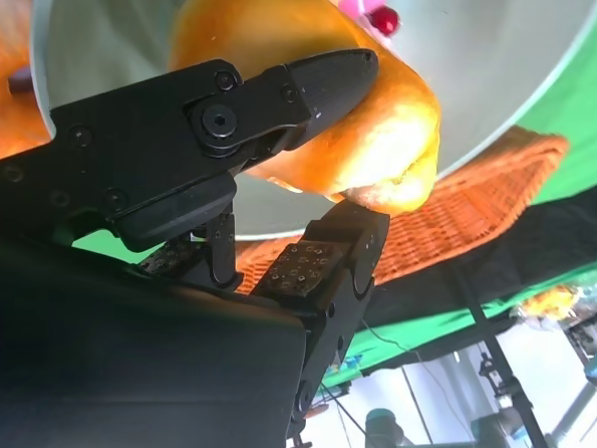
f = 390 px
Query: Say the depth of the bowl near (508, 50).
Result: 7 inches
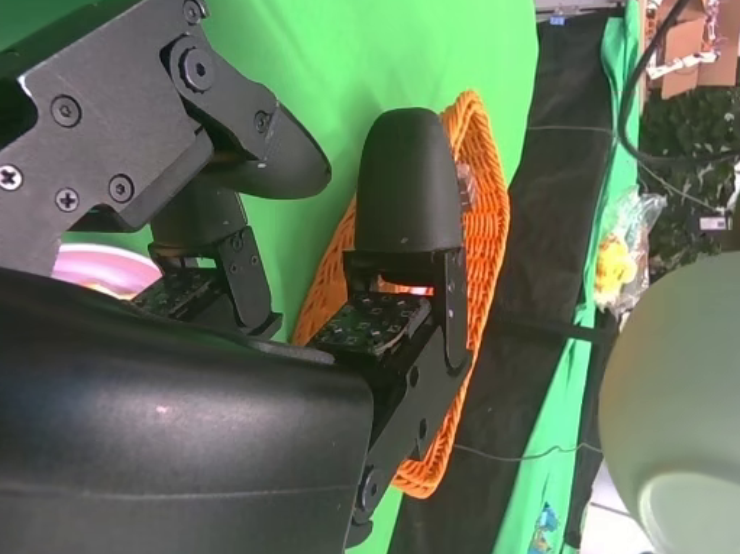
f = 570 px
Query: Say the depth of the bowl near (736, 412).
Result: 9 inches
